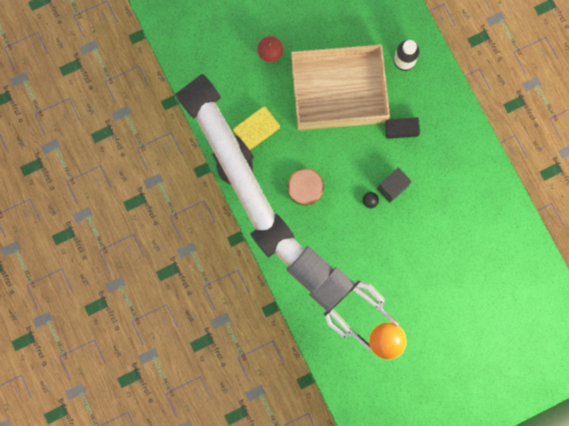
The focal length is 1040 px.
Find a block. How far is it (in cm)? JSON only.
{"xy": [394, 185], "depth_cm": 241.4}
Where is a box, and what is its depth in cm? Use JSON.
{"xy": [402, 128], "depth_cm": 246.8}
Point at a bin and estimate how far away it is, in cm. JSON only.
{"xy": [340, 87], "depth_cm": 251.9}
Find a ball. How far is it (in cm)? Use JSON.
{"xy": [370, 200], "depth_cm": 243.7}
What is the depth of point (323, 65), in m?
2.528
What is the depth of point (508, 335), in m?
2.427
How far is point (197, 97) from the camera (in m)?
2.141
